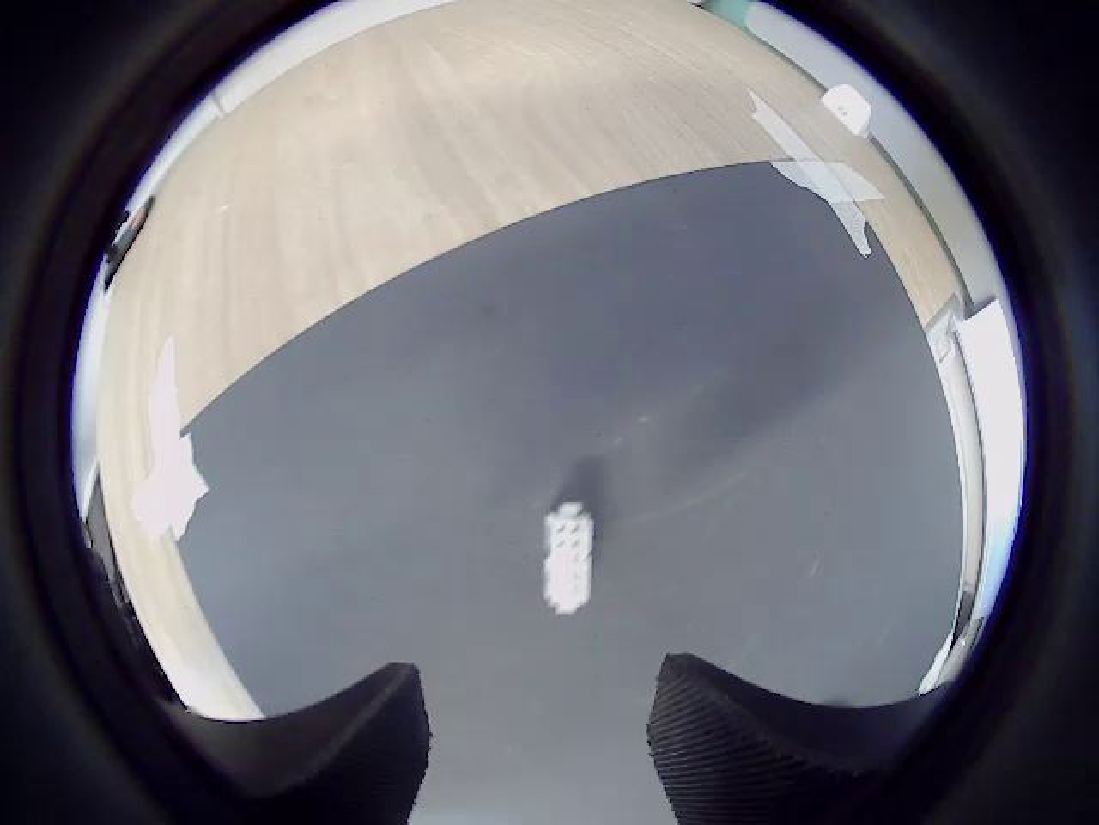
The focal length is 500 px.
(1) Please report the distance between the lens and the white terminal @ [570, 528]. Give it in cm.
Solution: Around 12.9 centimeters.
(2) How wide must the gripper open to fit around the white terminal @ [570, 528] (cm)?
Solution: Around 1.2 centimeters.
